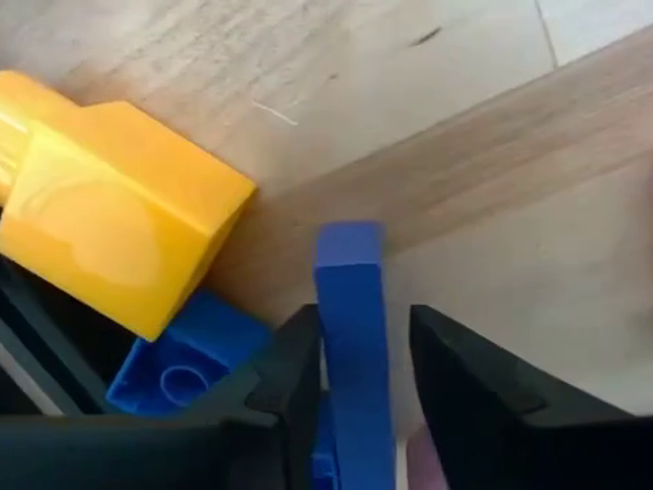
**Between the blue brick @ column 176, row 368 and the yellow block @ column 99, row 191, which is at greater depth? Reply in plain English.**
Given the blue brick @ column 176, row 368 and the yellow block @ column 99, row 191, the farther one from the lens is the blue brick.

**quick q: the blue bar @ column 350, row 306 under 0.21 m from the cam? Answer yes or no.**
yes

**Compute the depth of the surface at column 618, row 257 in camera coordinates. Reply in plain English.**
From the viewpoint of this photo, the surface at column 618, row 257 is 0.103 m away.

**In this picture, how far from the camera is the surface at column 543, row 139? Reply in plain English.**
The estimated depth of the surface at column 543, row 139 from the camera is 0.094 m.

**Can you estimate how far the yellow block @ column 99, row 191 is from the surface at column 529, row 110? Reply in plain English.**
The distance from the surface at column 529, row 110 to the yellow block @ column 99, row 191 is 0.086 m.

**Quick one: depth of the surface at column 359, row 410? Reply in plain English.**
The z-distance from the camera to the surface at column 359, row 410 is 0.098 m.

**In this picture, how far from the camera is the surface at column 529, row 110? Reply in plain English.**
From where the picture was taken, the surface at column 529, row 110 is about 0.092 m away.

